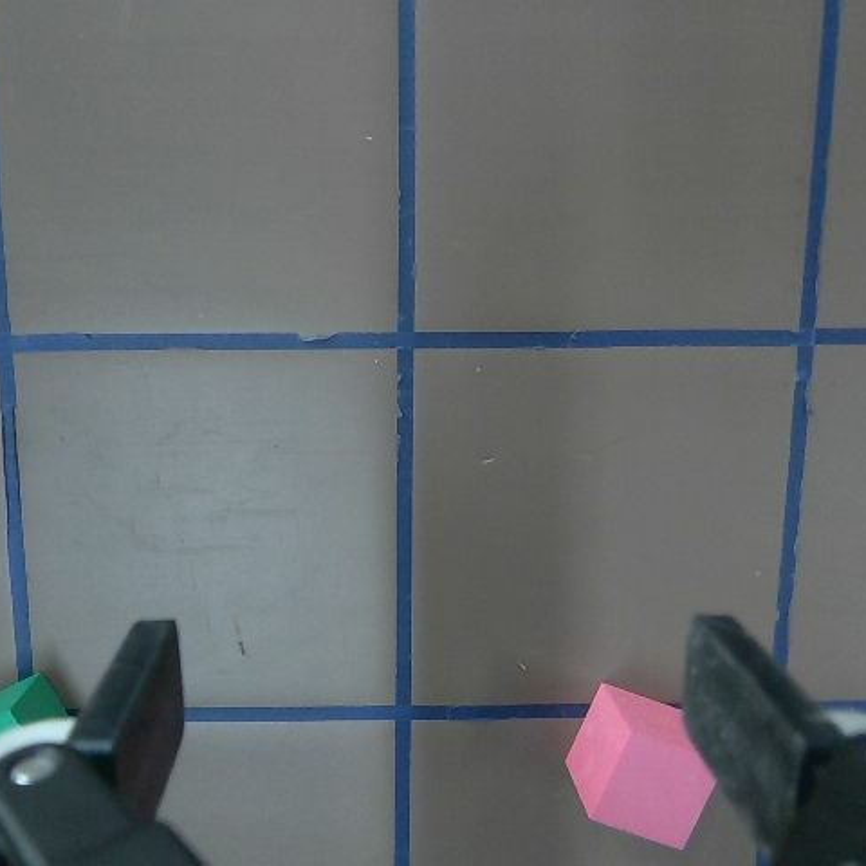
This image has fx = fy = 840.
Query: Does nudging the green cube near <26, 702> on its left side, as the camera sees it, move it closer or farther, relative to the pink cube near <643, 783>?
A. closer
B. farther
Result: A.
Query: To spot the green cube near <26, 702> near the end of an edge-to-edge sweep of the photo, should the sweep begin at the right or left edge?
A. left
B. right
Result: B.
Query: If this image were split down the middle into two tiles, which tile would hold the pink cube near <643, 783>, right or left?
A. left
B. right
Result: B.
